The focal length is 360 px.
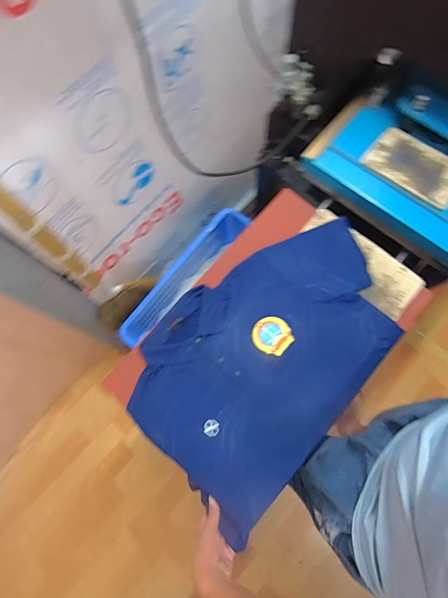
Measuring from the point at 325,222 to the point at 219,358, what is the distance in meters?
0.383

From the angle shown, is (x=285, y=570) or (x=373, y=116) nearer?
(x=373, y=116)

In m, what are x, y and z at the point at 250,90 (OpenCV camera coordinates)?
(0.071, -0.549, 0.941)

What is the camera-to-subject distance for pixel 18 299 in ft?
2.636

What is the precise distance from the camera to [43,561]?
4.475ft

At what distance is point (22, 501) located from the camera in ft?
4.609

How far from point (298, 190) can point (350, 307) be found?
456 millimetres

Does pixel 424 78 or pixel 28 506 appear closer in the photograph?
pixel 424 78

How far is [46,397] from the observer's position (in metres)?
1.407

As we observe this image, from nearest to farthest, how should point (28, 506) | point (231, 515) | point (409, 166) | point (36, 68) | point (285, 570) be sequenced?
point (36, 68) < point (231, 515) < point (409, 166) < point (285, 570) < point (28, 506)

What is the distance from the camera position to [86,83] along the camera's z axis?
0.649m

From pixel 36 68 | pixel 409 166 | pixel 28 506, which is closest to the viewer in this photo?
pixel 36 68

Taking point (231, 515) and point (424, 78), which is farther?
point (424, 78)

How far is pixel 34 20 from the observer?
51.3cm

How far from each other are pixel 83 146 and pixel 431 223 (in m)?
0.736

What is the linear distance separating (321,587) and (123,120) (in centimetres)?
160.5

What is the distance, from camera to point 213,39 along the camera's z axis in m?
0.791

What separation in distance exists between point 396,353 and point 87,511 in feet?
4.571

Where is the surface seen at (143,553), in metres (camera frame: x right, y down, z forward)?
(-0.302, 0.958, 1.345)

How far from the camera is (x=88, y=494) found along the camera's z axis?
1.426 m

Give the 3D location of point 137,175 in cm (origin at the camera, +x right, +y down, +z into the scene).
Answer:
(-22.3, -31.9, 92.5)

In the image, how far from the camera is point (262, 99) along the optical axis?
972 mm

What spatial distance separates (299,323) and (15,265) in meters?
0.602
